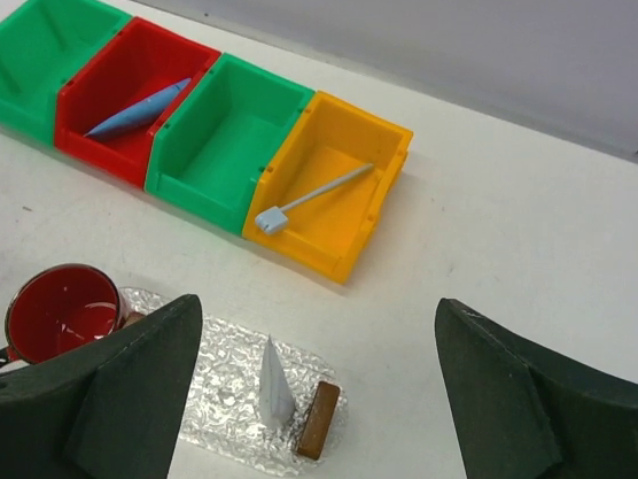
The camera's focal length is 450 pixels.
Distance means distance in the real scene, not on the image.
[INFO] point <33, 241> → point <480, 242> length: 20 inches.
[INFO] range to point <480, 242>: 21 inches.
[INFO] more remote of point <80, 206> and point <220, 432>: Point <80, 206>.
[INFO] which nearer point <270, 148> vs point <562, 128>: Point <270, 148>.
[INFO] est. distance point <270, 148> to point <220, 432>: 11 inches.
